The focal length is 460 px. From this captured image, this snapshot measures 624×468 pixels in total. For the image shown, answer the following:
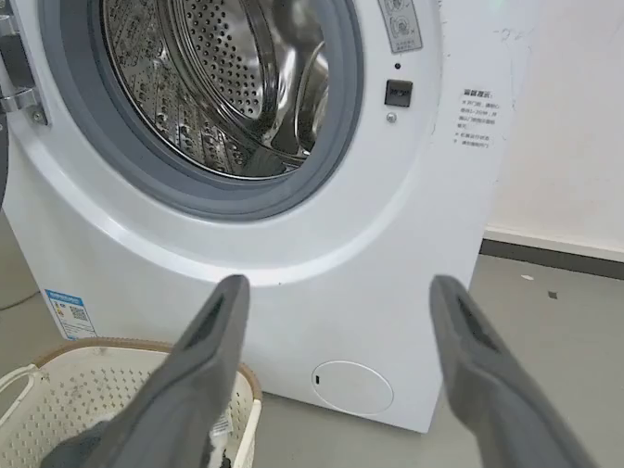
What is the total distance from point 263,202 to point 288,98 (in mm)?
393

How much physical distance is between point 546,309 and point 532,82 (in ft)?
1.406

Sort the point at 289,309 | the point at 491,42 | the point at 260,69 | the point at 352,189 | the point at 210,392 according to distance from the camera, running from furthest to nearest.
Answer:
the point at 260,69
the point at 289,309
the point at 352,189
the point at 491,42
the point at 210,392

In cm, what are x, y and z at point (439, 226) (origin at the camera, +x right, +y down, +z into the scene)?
(12.2, -0.7, 43.4)

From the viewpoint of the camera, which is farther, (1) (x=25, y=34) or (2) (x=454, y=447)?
(2) (x=454, y=447)

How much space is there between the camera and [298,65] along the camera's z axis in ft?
2.623

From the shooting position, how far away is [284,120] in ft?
2.863

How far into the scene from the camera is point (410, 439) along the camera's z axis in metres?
0.640

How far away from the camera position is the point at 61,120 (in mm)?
538

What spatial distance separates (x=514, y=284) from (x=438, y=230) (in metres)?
0.592

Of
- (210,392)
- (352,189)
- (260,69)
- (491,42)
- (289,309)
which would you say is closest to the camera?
(210,392)

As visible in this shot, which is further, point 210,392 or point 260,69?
point 260,69

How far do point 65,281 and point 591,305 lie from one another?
942mm

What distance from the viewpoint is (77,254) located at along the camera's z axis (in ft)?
2.063

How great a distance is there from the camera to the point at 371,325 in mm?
531

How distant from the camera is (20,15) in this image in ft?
1.581

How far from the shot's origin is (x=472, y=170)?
1.296 feet

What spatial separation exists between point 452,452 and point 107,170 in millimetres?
591

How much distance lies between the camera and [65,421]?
0.595 metres

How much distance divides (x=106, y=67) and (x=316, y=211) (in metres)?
0.301

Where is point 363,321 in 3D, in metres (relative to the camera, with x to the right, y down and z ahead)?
(0.061, 0.103, 0.531)

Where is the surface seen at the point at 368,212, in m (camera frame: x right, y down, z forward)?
(0.058, -0.021, 0.470)

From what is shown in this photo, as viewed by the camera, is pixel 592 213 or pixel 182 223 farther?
pixel 592 213
